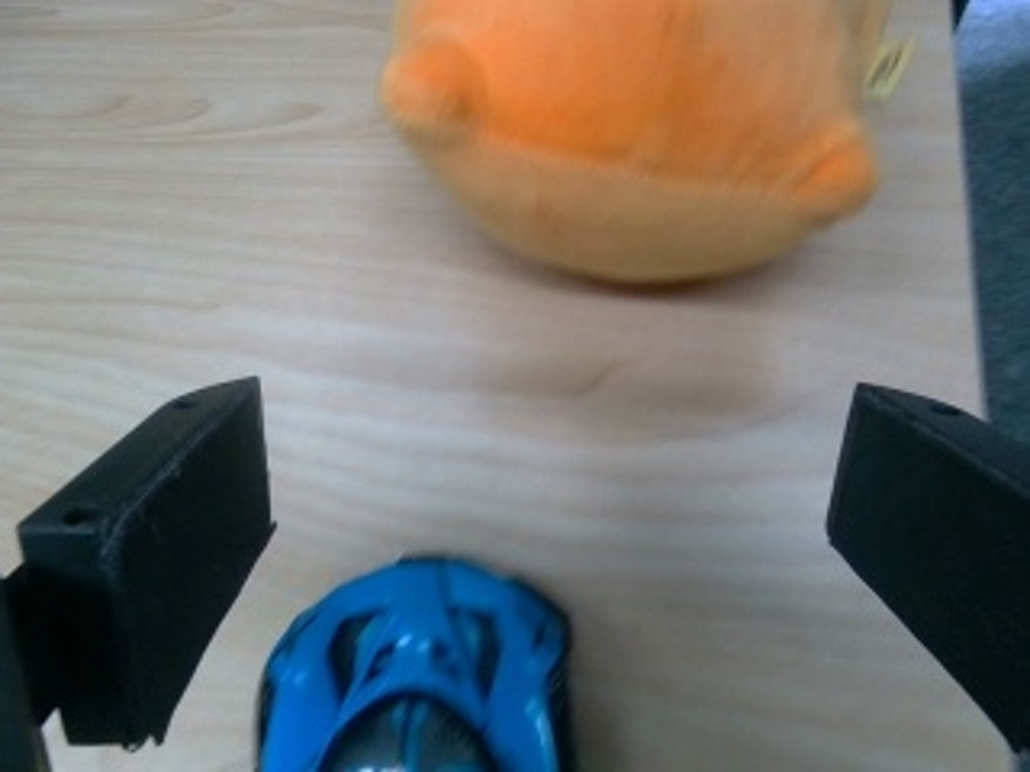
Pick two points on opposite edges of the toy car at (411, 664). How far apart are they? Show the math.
True span ~ 6.5 cm
Edge pixels: (268, 664), (564, 664)
Apparent span = 564 - 268 = 296 px
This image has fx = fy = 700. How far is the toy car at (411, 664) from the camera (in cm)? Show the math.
Distance = focal length * true span / apparent span = 700 * 6.5 / 296 = 15.4 cm
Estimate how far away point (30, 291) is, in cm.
25.2
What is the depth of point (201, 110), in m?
0.285
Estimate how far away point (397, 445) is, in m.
0.199
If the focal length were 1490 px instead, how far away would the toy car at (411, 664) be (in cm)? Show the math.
Distance = focal length * true span / apparent span = 1490 * 6.5 / 296 = 32.7 cm
